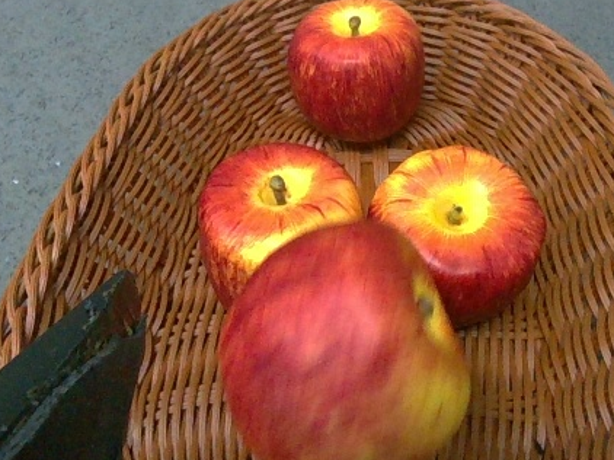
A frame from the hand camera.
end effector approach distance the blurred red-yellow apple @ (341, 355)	0.017 m.
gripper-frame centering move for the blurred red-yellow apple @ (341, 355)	Left: 0.003 m / down: 0.039 m.
